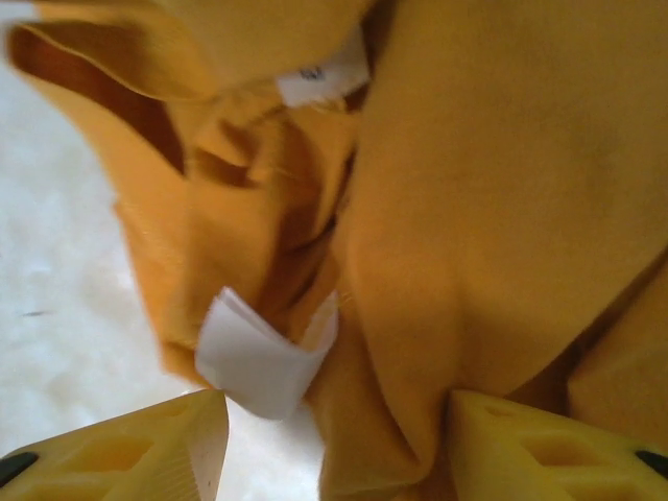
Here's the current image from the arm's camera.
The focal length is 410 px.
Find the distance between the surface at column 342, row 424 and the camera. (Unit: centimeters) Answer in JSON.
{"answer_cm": 8.7}

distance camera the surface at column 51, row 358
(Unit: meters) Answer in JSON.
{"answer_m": 0.142}

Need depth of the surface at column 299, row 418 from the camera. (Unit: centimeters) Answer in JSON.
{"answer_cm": 11.8}

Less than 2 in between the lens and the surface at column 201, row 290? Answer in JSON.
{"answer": false}

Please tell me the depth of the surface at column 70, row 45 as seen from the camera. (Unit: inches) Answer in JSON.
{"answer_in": 3.8}

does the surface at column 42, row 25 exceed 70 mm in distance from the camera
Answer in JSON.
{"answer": true}

